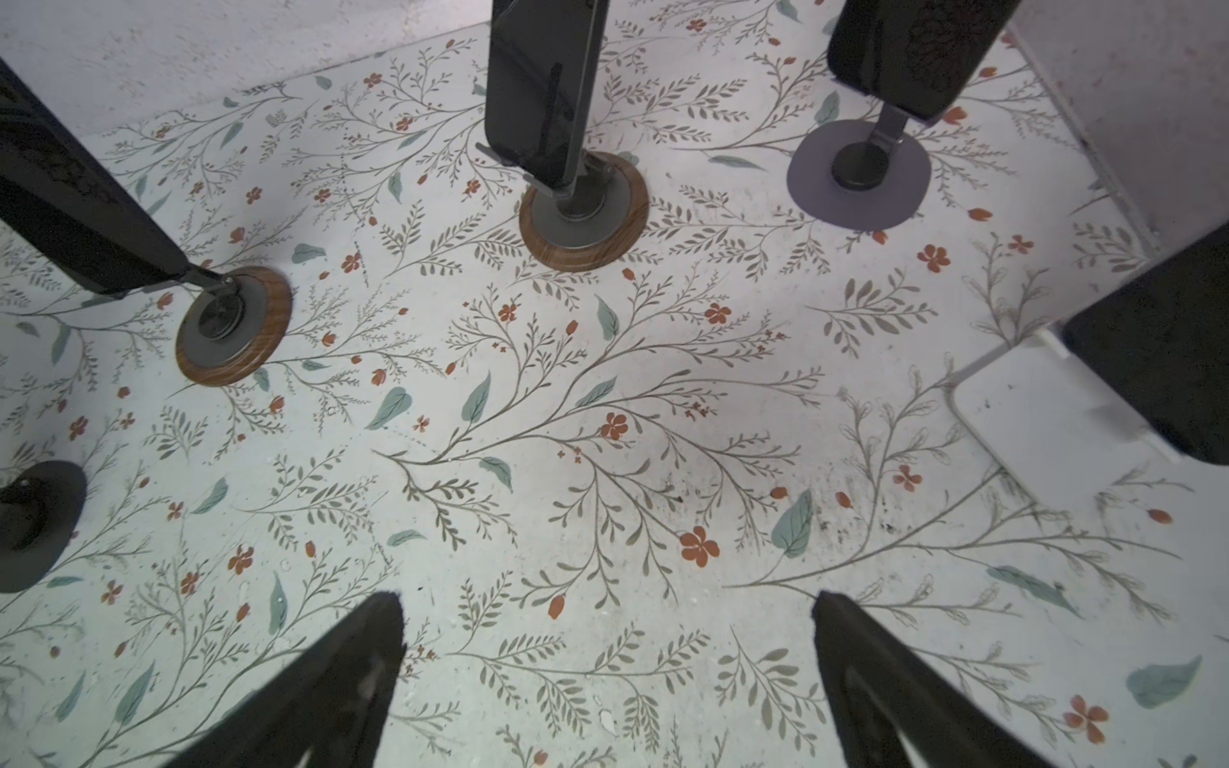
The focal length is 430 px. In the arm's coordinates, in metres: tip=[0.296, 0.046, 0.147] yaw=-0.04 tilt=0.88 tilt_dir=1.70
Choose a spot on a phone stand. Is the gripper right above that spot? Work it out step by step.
Phone stand: at (859, 166)
Going straight down, the gripper lands at: (660, 587)
Offset right in the picture ≈ 0.139 m
Offset up in the picture ≈ 0.227 m
Picture right, in the arm's axes = (cos(yaw), sin(yaw)) = (cos(-0.04), sin(-0.04)) = (0.999, -0.040)
Picture up, in the arm's axes = (-sin(yaw), cos(yaw)) = (0.040, 0.999)
Move = offset right · picture right + offset up · picture up = 0.139 · (0.999, -0.040) + 0.227 · (0.040, 0.999) = (0.148, 0.221) m
Goal = tip + move = (0.296, 0.046) + (0.148, 0.221) = (0.444, 0.267) m
Distance to move = √(0.148² + 0.221²) = 0.266 m
Lined up (within 0.02 m)? 0.266 ≥ 0.02, so no
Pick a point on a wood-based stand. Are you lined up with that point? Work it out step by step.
Wood-based stand: at (548, 233)
Going straight down, the gripper lands at: (660, 587)
Offset right in the picture ≈ -0.064 m
Offset up in the picture ≈ 0.208 m
Picture right, in the arm's axes = (cos(yaw), sin(yaw)) = (cos(-0.04), sin(-0.04)) = (0.999, -0.040)
Picture up, in the arm's axes = (-sin(yaw), cos(yaw)) = (0.040, 0.999)
Move = offset right · picture right + offset up · picture up = -0.064 · (0.999, -0.040) + 0.208 · (0.040, 0.999) = (-0.056, 0.210) m
Goal = tip + move = (0.296, 0.046) + (-0.056, 0.210) = (0.240, 0.256) m
Distance to move = √((-0.056)² + 0.210²) = 0.217 m
Lined up (within 0.02 m)? 0.217 ≥ 0.02, so no
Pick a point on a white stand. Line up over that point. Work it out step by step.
White stand: at (1047, 417)
Going straight down, the gripper lands at: (660, 587)
Offset right in the picture ≈ 0.191 m
Offset up in the picture ≈ 0.070 m
Picture right, in the arm's axes = (cos(yaw), sin(yaw)) = (cos(-0.04), sin(-0.04)) = (0.999, -0.040)
Picture up, in the arm's axes = (-sin(yaw), cos(yaw)) = (0.040, 0.999)
Move = offset right · picture right + offset up · picture up = 0.191 · (0.999, -0.040) + 0.070 · (0.040, 0.999) = (0.194, 0.062) m
Goal = tip + move = (0.296, 0.046) + (0.194, 0.062) = (0.490, 0.108) m
Distance to move = √(0.194² + 0.062²) = 0.204 m
Lined up already (within 0.02 m)? 0.204 ≥ 0.02, so no
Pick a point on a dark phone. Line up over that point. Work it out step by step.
Dark phone: at (906, 49)
Going straight down, the gripper lands at: (660, 587)
Offset right in the picture ≈ 0.138 m
Offset up in the picture ≈ 0.225 m
Picture right, in the arm's axes = (cos(yaw), sin(yaw)) = (cos(-0.04), sin(-0.04)) = (0.999, -0.040)
Picture up, in the arm's axes = (-sin(yaw), cos(yaw)) = (0.040, 0.999)
Move = offset right · picture right + offset up · picture up = 0.138 · (0.999, -0.040) + 0.225 · (0.040, 0.999) = (0.147, 0.219) m
Goal = tip + move = (0.296, 0.046) + (0.147, 0.219) = (0.443, 0.265) m
Distance to move = √(0.147² + 0.219²) = 0.264 m
Lined up already (within 0.02 m)? 0.264 ≥ 0.02, so no
